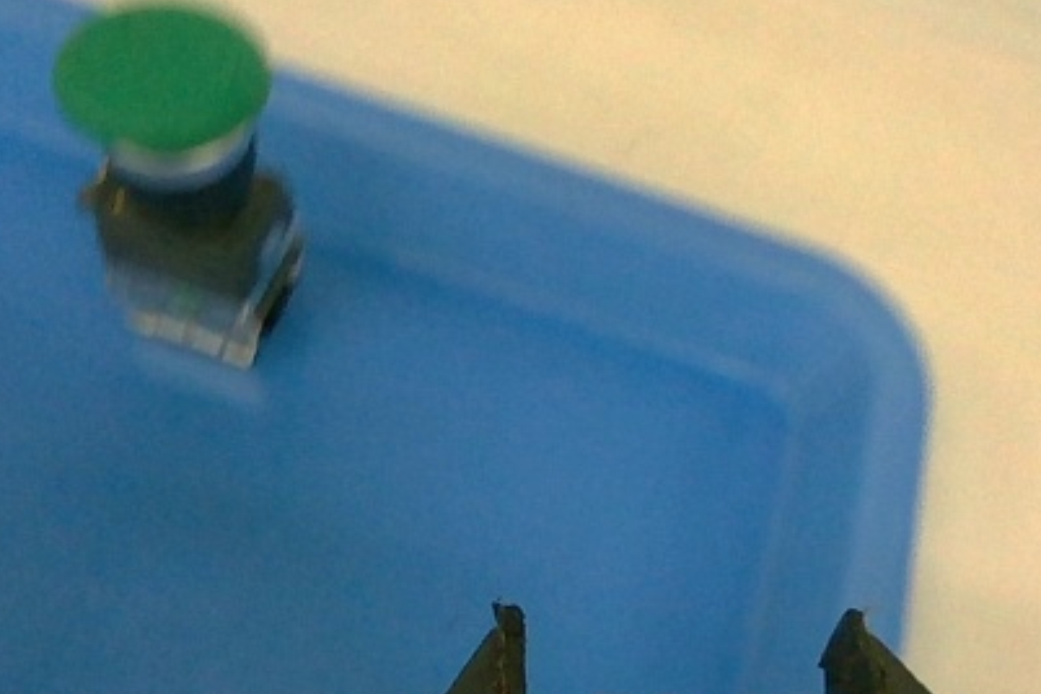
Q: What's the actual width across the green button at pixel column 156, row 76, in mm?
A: Probably around 37 millimeters.
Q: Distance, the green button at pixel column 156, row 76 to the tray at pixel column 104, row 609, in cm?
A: Looks like 10.7 centimeters.
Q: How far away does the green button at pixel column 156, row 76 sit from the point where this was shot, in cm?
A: 19.0 centimeters, roughly.
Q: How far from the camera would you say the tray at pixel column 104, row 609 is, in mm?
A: It's roughly 215 millimeters from the lens.
